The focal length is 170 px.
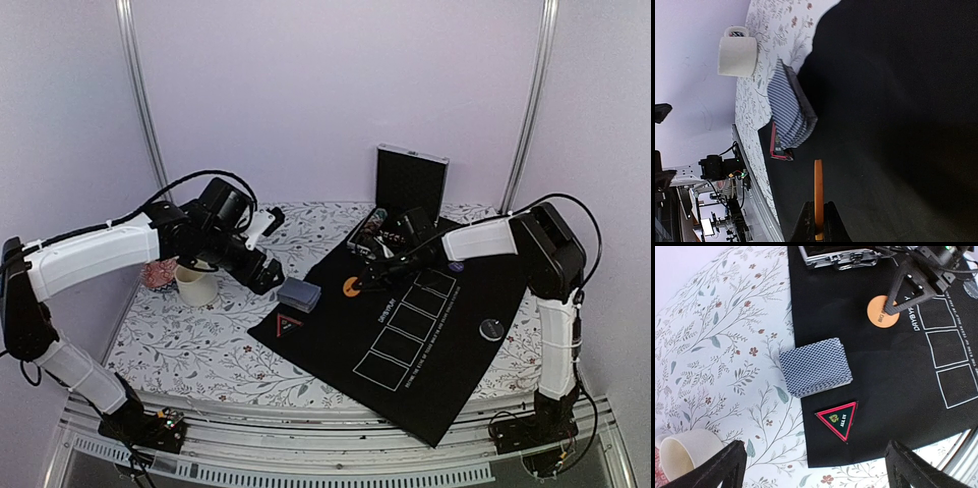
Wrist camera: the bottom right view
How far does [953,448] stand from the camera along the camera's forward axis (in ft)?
0.743

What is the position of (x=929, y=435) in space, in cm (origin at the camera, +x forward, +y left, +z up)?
(22.7, -19.0, -11.9)

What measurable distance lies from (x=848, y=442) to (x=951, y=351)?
0.862 feet

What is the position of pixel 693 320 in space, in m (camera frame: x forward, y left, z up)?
(0.314, 0.275, 0.101)

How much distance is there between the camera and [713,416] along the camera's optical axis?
26.6 centimetres

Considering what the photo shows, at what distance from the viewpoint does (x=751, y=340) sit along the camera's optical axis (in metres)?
0.292

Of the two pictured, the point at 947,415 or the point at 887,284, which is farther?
the point at 887,284

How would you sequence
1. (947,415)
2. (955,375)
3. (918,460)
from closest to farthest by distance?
1. (918,460)
2. (947,415)
3. (955,375)

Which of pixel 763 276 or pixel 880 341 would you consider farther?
pixel 763 276

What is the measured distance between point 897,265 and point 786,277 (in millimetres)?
251

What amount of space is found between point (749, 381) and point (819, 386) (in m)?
0.123

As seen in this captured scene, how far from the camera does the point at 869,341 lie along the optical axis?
0.277 m

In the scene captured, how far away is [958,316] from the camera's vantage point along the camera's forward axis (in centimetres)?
28.2

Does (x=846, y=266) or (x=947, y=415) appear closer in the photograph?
(x=947, y=415)

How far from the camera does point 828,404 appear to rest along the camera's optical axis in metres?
0.260

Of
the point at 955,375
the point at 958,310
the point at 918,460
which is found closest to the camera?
the point at 918,460

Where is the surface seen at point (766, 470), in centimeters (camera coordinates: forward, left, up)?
(24.2, 8.0, -17.5)

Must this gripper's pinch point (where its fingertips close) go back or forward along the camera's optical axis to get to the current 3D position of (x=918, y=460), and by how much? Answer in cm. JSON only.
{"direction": "back", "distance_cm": 3.0}

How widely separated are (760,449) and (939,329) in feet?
1.302

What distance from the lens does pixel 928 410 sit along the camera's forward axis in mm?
242

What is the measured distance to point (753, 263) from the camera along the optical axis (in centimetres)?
33.7

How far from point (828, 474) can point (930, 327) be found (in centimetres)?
32.3

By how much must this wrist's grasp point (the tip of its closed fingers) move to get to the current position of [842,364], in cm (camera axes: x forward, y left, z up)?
(15.6, -4.0, 5.3)

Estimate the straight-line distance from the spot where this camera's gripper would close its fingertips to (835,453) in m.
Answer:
0.167

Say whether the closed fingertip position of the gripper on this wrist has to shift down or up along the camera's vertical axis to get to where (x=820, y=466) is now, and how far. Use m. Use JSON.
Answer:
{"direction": "down", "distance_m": 0.104}

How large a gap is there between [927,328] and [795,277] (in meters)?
0.280

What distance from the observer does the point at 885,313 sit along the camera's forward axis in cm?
23.7
